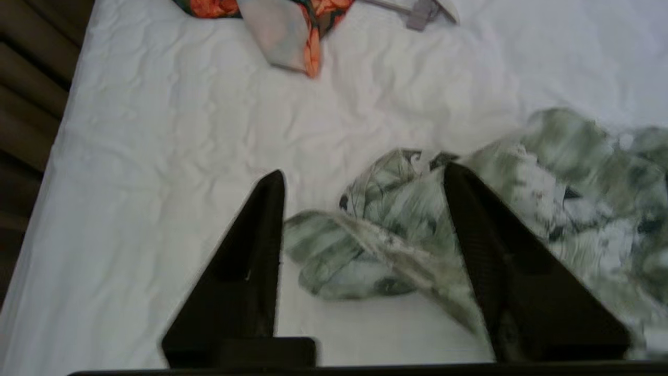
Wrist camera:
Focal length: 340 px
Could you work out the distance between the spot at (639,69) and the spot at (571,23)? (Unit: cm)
11.1 cm
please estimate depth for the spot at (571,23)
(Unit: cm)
48.7 cm
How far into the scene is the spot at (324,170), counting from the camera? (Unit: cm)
45.6 cm
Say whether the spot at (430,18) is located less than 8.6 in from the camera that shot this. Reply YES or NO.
NO
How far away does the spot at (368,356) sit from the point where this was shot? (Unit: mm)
361 mm
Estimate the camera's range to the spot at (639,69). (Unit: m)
0.443 m
